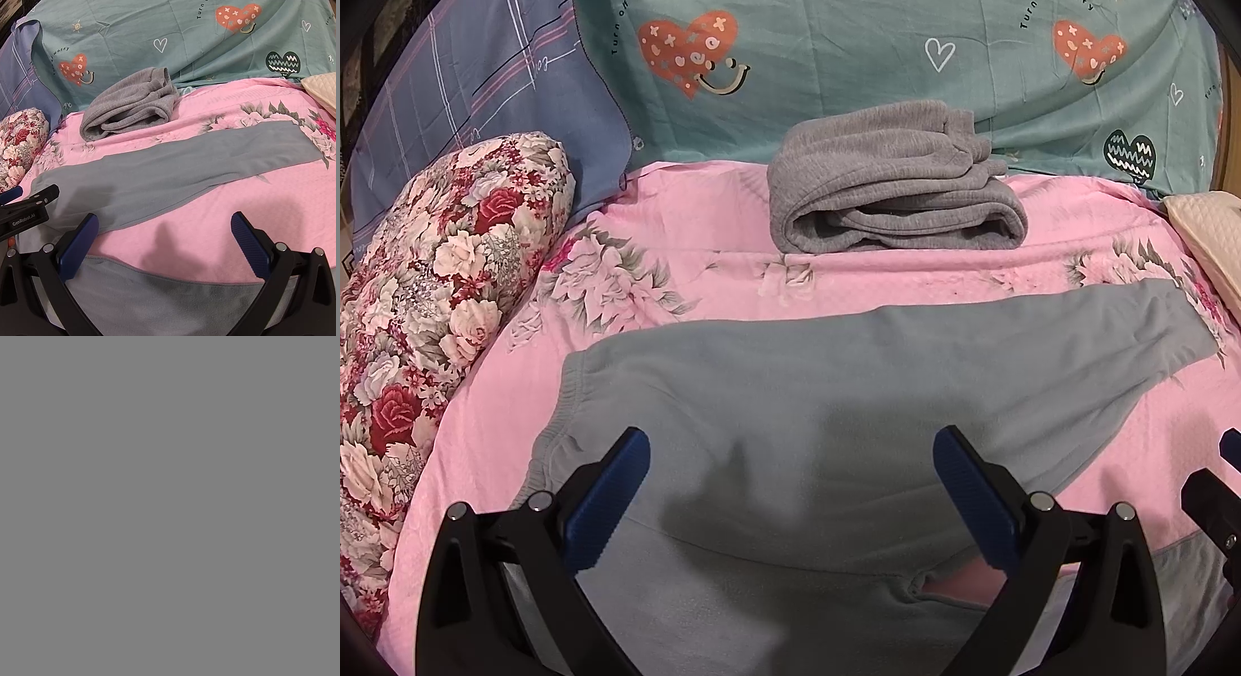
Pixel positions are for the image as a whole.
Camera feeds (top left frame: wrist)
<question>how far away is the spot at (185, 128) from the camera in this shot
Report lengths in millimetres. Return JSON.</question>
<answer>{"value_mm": 306}</answer>
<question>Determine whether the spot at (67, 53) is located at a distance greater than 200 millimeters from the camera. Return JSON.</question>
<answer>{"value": true}</answer>
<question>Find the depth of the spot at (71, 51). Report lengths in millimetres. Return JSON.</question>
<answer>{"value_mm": 376}</answer>
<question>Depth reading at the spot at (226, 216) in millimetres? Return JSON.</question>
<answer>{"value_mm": 168}</answer>
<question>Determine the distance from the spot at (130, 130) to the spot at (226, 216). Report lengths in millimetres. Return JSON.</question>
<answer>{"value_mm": 254}</answer>
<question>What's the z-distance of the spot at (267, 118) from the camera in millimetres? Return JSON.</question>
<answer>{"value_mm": 272}</answer>
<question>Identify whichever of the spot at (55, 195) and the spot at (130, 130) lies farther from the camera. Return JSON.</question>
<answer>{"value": "spot at (130, 130)"}</answer>
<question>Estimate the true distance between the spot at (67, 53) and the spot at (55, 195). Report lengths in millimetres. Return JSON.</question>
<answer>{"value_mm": 549}</answer>
